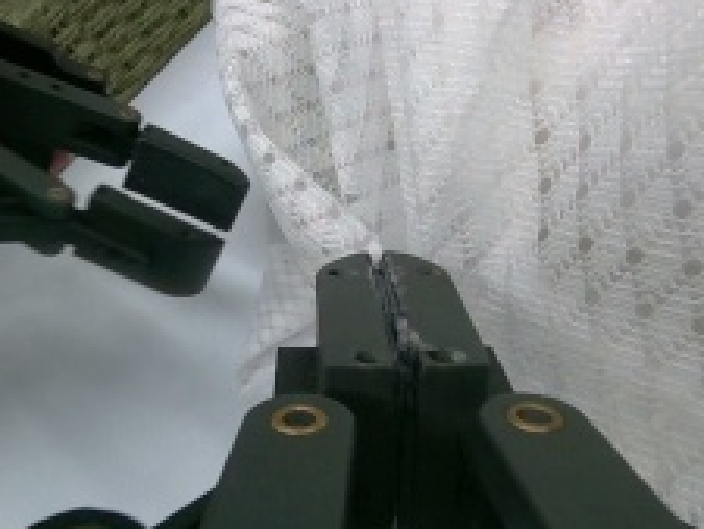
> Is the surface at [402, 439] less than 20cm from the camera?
yes
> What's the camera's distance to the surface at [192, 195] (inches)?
9.4in
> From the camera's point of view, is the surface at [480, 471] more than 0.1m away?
no
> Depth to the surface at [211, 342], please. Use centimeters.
27.0cm
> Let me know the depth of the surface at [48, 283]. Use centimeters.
32.9cm
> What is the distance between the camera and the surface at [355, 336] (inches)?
3.5in
